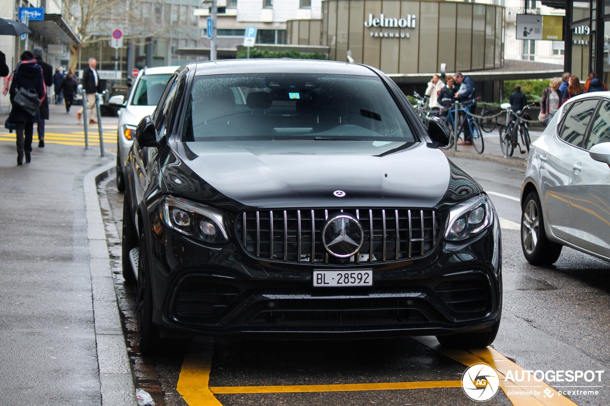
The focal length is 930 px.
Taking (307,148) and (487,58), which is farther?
(487,58)

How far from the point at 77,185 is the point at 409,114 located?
26.0 feet

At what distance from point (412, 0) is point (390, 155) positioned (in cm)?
4627

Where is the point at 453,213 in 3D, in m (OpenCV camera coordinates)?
(0.75, 0.05, 4.67)

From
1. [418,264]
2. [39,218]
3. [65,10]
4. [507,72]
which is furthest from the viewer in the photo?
[65,10]

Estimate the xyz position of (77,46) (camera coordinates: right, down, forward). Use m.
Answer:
(-14.51, -10.02, 59.09)

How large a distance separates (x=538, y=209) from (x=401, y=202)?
3825 mm

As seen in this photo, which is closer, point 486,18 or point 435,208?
point 435,208

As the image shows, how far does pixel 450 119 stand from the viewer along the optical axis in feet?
79.4

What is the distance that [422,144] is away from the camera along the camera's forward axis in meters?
5.70

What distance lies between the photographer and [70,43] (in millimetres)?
56531

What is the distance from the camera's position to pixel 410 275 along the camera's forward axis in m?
4.53

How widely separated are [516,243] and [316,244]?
214 inches

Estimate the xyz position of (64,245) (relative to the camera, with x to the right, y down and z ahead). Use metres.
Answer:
(-2.18, 0.39, 8.41)

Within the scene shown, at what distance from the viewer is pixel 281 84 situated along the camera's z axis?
6.09 metres

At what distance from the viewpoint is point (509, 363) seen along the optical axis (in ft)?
16.3

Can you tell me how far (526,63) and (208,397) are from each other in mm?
51962

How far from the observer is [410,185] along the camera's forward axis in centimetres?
475

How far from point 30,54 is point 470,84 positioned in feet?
38.2

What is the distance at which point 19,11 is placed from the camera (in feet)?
95.6

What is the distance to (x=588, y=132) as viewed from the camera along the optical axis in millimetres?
7410

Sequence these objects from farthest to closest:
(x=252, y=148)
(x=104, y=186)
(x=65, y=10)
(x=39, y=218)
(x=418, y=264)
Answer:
(x=65, y=10)
(x=104, y=186)
(x=39, y=218)
(x=252, y=148)
(x=418, y=264)

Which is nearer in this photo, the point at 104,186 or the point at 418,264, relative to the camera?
the point at 418,264
